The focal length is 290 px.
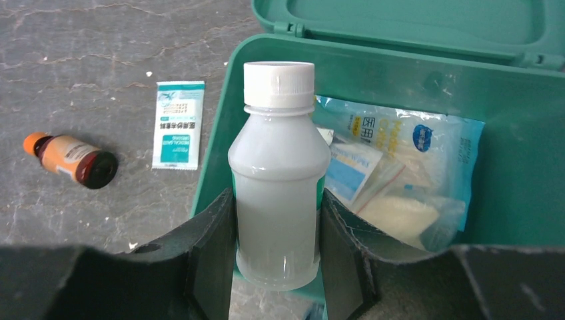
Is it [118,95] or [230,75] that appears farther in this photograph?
[118,95]

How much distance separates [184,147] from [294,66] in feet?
0.816

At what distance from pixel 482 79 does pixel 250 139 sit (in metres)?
0.158

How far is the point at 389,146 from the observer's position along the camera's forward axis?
25.3 centimetres

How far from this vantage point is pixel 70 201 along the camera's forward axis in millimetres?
347

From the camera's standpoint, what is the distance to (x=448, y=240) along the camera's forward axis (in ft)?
0.736

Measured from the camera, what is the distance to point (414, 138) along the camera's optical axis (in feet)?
0.828

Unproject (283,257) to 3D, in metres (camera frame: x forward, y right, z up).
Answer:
(0.122, 0.001, -0.041)

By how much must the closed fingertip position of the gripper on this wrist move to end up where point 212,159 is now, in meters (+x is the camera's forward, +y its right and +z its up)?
(0.045, -0.044, 0.018)

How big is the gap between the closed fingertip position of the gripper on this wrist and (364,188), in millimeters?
97

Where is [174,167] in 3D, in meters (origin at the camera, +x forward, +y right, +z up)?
(0.325, -0.121, -0.007)

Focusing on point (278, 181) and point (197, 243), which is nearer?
point (197, 243)

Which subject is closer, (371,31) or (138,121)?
(371,31)

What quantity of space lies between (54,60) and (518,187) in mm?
519

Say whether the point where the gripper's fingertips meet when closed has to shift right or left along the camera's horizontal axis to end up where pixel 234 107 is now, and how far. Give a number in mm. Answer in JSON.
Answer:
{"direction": "left", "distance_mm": 32}

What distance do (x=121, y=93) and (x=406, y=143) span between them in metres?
0.328

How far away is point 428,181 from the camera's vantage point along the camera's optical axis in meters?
0.236

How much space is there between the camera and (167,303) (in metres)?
0.059

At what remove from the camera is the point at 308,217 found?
0.121 m

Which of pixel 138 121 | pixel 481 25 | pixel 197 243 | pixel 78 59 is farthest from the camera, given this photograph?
pixel 78 59

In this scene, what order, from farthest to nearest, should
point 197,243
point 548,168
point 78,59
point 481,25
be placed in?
point 78,59
point 481,25
point 548,168
point 197,243

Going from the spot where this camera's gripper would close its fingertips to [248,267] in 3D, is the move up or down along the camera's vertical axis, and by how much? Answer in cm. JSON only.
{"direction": "down", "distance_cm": 3.1}

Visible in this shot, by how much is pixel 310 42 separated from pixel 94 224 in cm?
32.1

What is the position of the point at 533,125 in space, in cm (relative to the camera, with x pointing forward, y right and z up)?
(19.4, 17.2, 2.4)

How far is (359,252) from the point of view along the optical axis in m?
0.071

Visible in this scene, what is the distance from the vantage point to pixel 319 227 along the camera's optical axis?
0.131 meters

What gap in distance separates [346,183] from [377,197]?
0.029 metres
